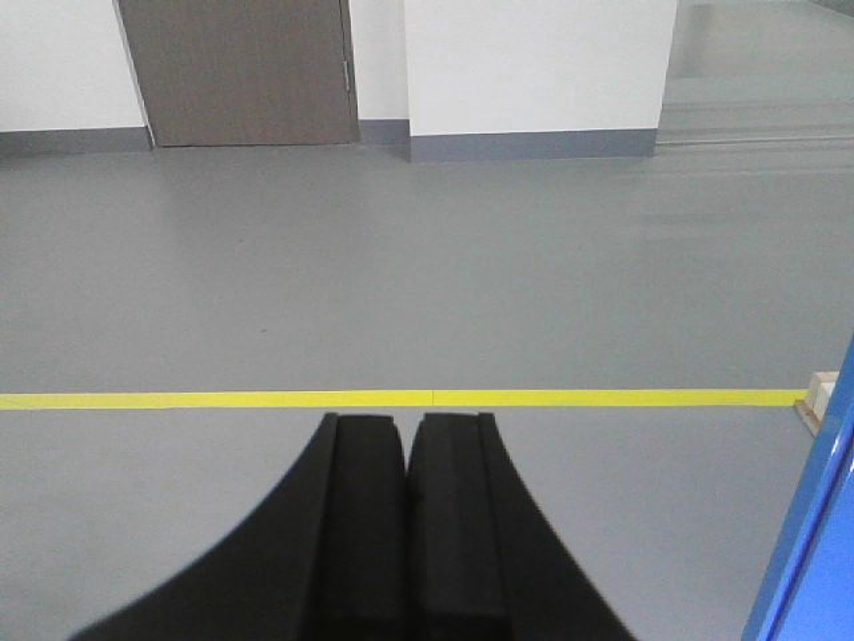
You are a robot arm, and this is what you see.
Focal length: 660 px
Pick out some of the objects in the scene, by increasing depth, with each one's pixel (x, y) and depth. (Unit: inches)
1. blue metal post: [806, 592]; 22.0 in
2. brown door: [211, 72]; 107.8 in

